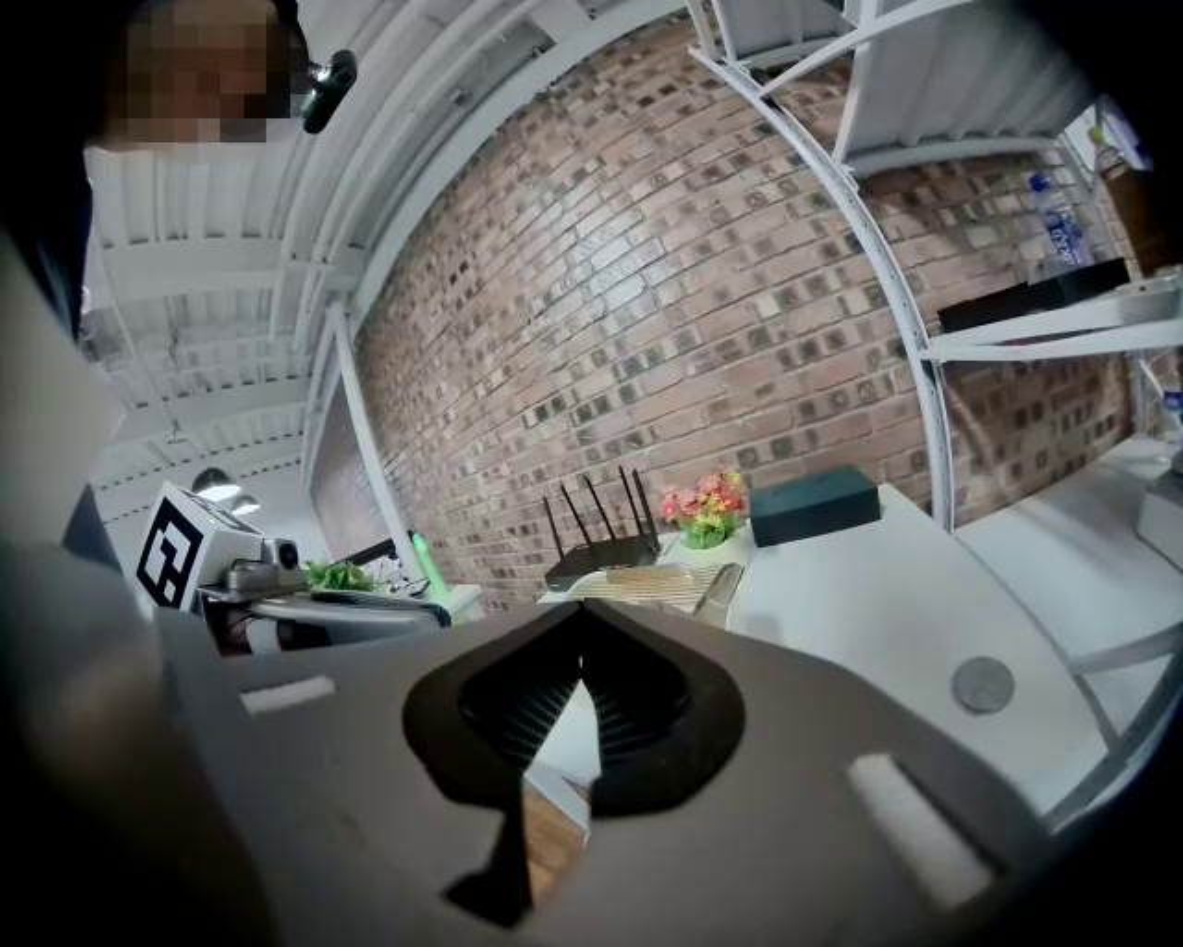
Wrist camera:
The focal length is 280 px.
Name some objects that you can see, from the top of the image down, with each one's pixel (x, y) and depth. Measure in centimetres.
- black box: [840, 498]; 38.3 cm
- beige striped tray: [682, 589]; 28.4 cm

